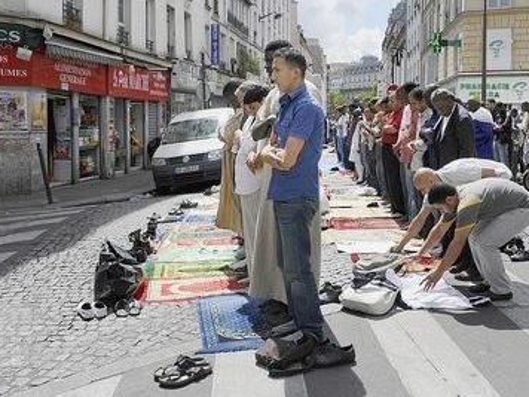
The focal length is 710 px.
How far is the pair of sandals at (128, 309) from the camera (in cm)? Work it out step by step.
Opposite edges: (114, 309), (142, 306)
True size ≈ 23.7 cm
Size in pixels = √((142 − 114)² + (309 − 306)²) = 28 px
Distance = focal length × true size ÷ size in pixels = 710 × 23.7 ÷ 28 = 601.0 cm
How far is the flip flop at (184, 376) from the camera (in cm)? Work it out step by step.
Opposite edges: (159, 386), (212, 369)
True size ≈ 33.8 cm
Size in pixels = √((212 − 159)² + (386 − 369)²) = 56 px
Distance = focal length × true size ÷ size in pixels = 710 × 33.8 ÷ 56 = 428.5 cm
